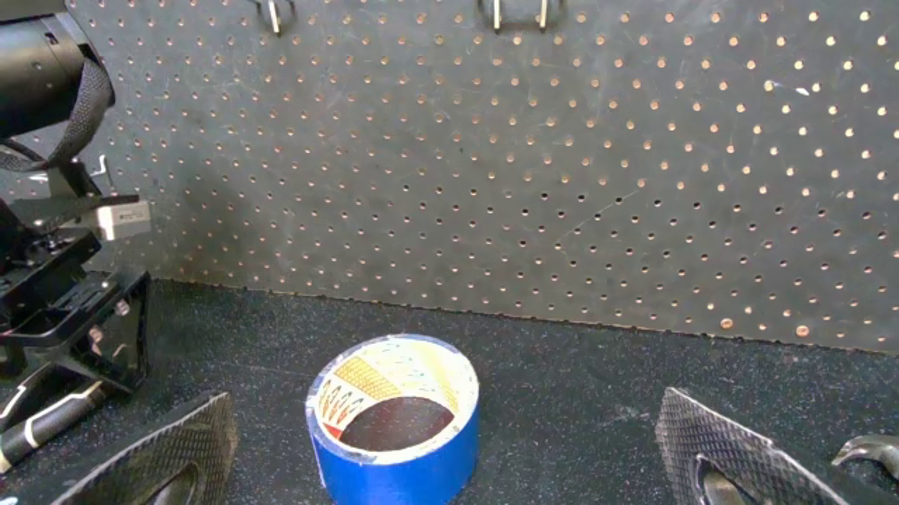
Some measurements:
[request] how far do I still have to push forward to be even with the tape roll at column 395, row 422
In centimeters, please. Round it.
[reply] 11 cm
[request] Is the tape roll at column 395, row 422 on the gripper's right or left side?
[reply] Left
